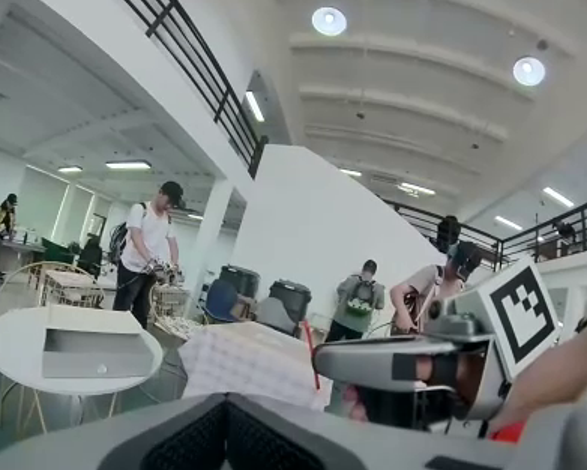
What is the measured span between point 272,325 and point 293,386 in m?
1.50

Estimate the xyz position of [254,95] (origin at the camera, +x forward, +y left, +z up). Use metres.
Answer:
(5.058, 0.733, 3.280)

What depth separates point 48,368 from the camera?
0.21 metres

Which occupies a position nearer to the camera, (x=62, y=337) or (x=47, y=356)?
(x=47, y=356)

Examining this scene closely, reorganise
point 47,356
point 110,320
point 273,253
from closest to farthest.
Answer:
point 47,356 < point 110,320 < point 273,253

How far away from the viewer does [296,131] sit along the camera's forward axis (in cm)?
660.0

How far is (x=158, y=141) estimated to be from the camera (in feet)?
10.30

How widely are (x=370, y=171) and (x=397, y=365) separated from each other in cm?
864.6

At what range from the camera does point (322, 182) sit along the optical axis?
4377mm

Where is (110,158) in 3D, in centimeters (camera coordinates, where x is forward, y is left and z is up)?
(374.2, 362.6, 182.0)

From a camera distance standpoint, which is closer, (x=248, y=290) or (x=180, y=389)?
(x=180, y=389)

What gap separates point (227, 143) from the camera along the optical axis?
3316mm

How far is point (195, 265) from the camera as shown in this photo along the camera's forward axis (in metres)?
3.20

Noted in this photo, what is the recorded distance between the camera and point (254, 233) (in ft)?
13.69

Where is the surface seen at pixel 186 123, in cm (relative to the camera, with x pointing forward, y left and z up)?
(236.2, 112.9, 133.0)

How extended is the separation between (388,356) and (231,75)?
4454 millimetres

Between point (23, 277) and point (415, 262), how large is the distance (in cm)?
668.9

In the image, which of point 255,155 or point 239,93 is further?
point 255,155

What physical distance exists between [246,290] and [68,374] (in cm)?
313.0

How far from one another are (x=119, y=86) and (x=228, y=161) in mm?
1844

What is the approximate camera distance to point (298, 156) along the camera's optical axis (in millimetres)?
4590

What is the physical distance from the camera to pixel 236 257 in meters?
4.04

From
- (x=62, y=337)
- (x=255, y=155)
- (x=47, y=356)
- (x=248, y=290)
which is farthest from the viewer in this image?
(x=255, y=155)
